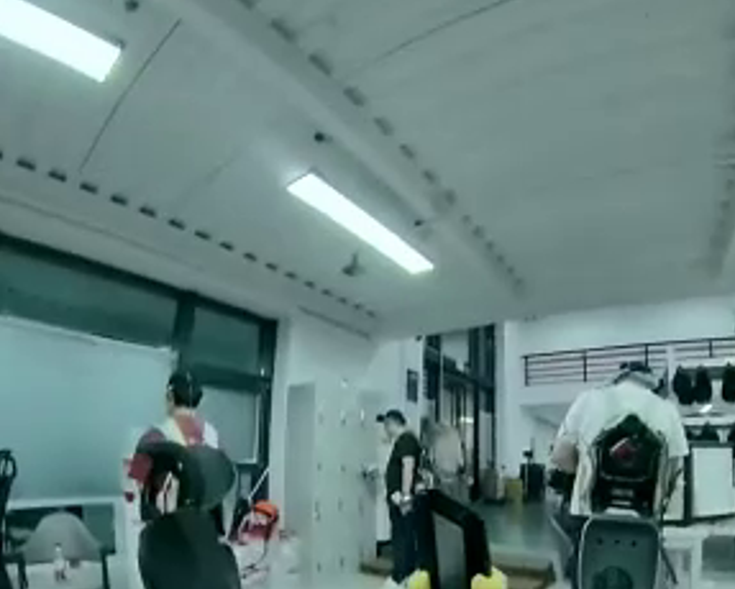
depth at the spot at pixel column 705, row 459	143 centimetres.
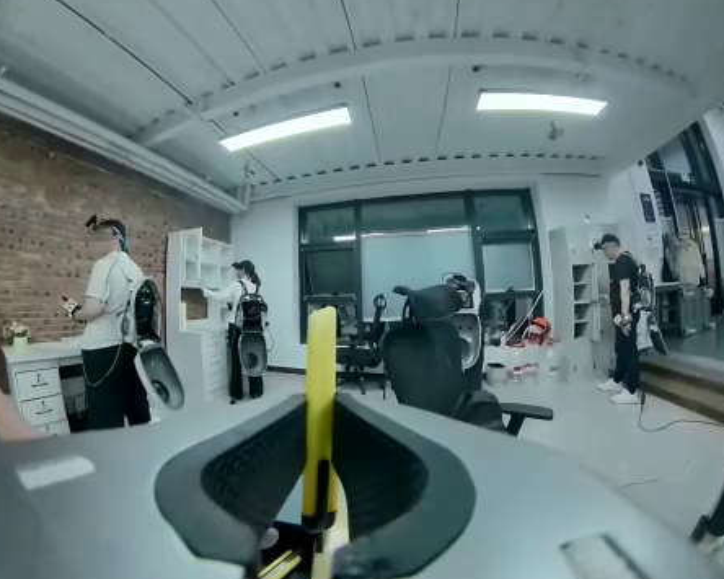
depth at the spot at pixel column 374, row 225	359 centimetres.
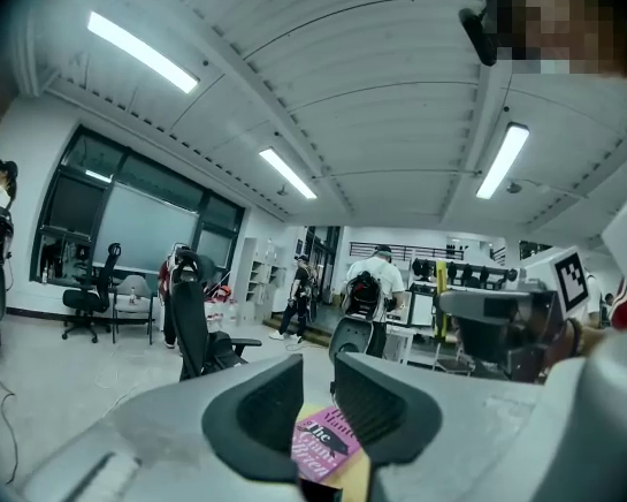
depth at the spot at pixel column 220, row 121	179 centimetres.
